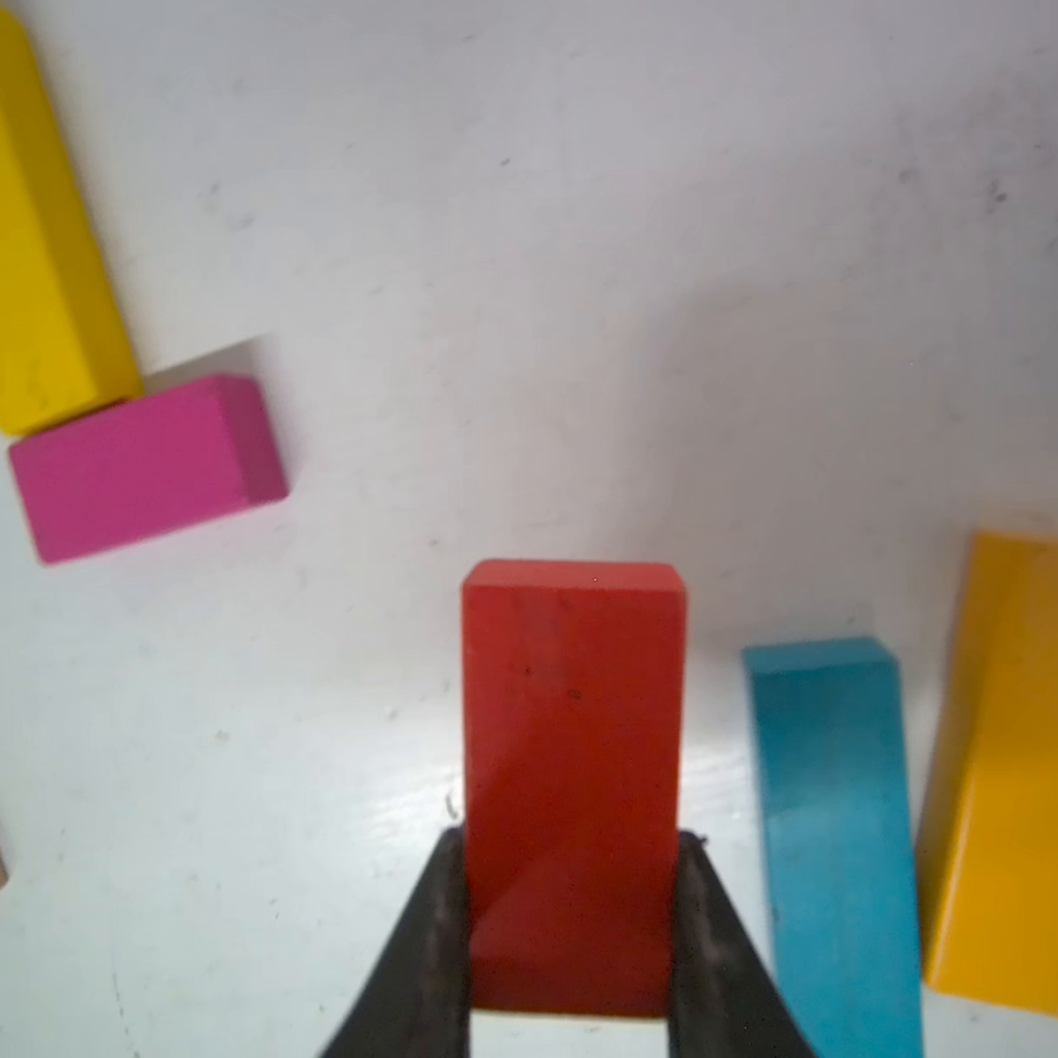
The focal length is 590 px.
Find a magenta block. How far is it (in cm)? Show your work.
Position in the image: (169, 460)
Edge pixels: (23, 503), (269, 430)
Size in the image = √((269 − 23)² + (503 − 430)²) = 257 px
True size ≈ 6.1 cm
Depth = focal length × true size / size in the image = 590 × 6.1 / 257 = 14.0 cm
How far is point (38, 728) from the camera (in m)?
0.163
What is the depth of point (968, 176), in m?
0.117
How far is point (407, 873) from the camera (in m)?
0.154
